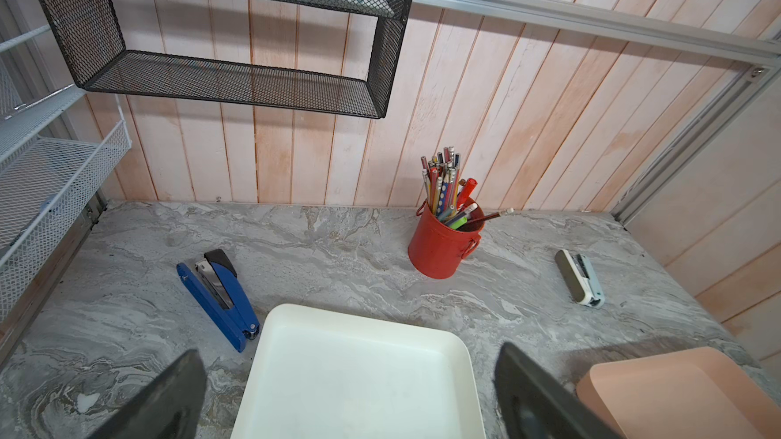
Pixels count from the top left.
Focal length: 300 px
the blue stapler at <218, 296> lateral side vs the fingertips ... Left.
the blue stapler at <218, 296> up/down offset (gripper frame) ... 218 mm down.
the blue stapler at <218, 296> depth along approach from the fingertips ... 239 mm.
